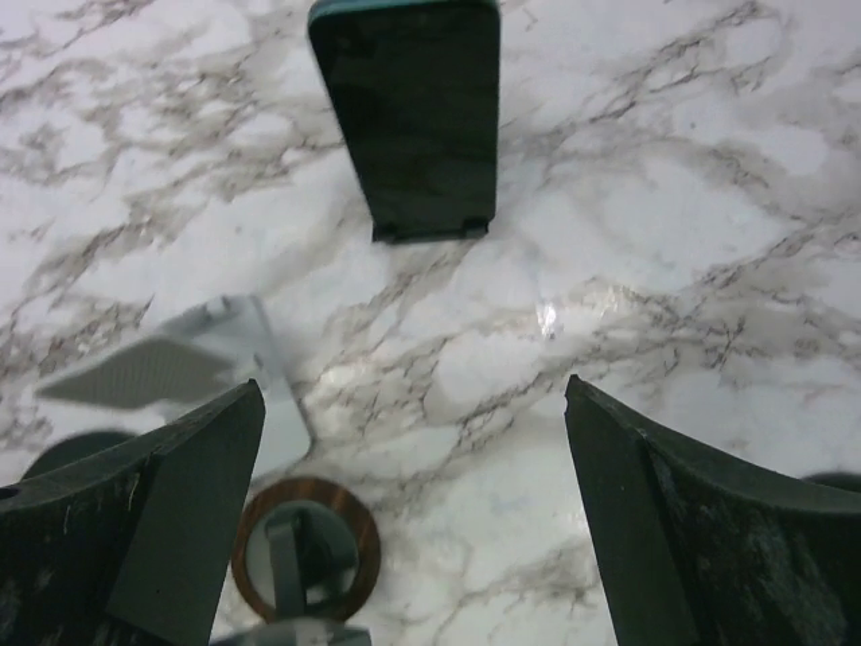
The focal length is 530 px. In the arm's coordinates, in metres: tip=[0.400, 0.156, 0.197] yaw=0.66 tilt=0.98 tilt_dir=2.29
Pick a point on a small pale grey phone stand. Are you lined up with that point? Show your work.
Small pale grey phone stand: pixel (229, 355)
Going straight down, the gripper lands at: (451, 388)
Offset right in the picture ~ -0.106 m
Offset up in the picture ~ 0.018 m
Picture right, in the arm's axes = (cos(yaw), sin(yaw)) = (cos(0.66), sin(0.66)) = (0.790, 0.613)
Picture up, in the arm's axes = (-sin(yaw), cos(yaw)) = (-0.613, 0.790)
Move = offset right * picture right + offset up * picture up = -0.106 * (0.790, 0.613) + 0.018 * (-0.613, 0.790) = (-0.095, -0.051) m
Goal = tip + move = (0.400, 0.156) + (-0.095, -0.051) = (0.305, 0.105) m
Distance to move = sqrt((-0.095)**2 + (-0.051)**2) = 0.108 m
Lined up (within 0.02 m)? 0.108 >= 0.02, so no
